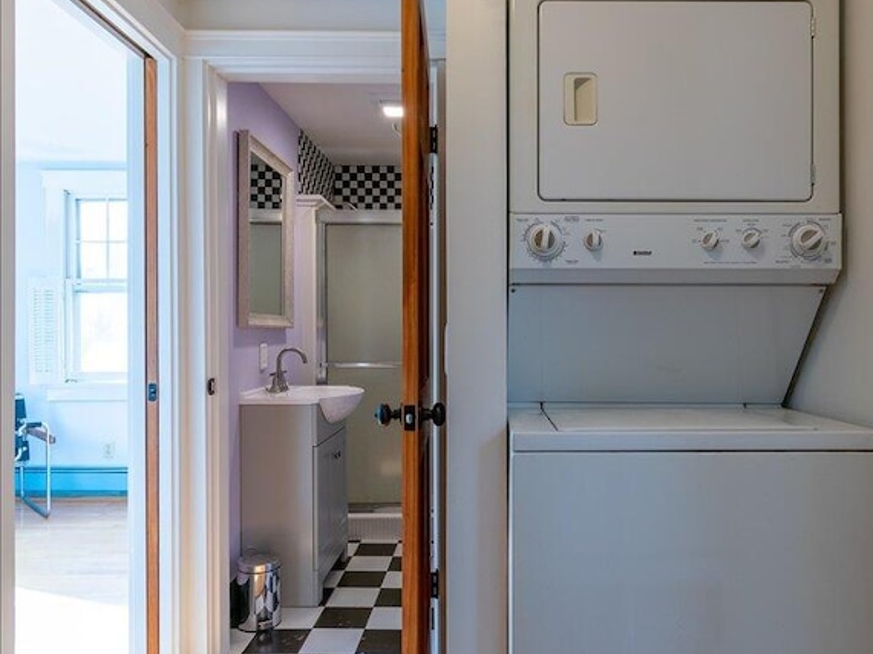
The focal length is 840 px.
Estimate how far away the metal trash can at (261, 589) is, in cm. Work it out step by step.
Edge pixels: (257, 555), (261, 632)
Real size ≈ 28.9 cm
Apparent size = √((261 - 257)² + (632 - 555)²) = 77 px
Distance = focal length · real size / apparent size = 840 · 28.9 / 77 = 315.3 cm
